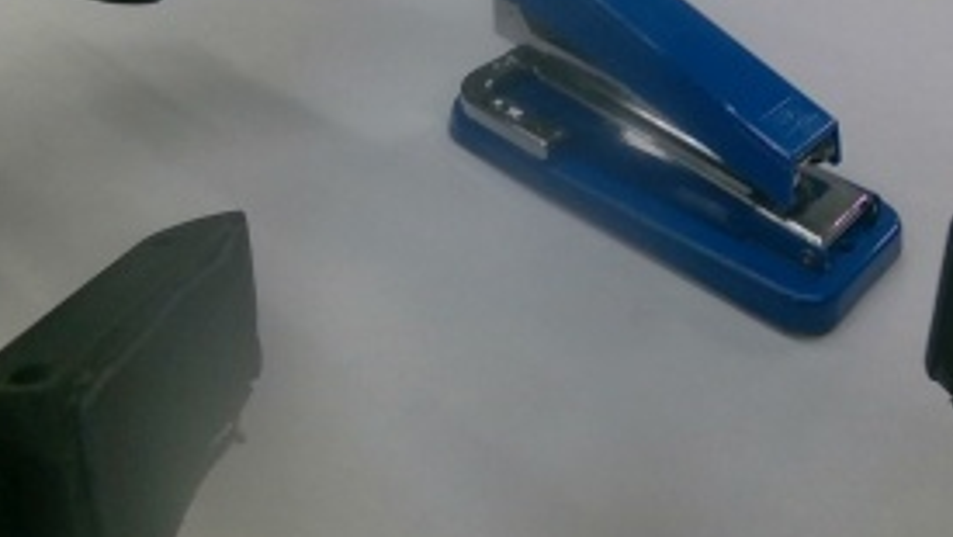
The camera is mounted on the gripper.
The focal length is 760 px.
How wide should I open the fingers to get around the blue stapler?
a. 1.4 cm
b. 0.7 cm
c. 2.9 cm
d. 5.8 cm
d
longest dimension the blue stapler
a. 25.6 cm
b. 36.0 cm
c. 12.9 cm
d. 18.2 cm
c
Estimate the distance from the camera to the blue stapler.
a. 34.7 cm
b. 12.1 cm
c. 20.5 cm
c
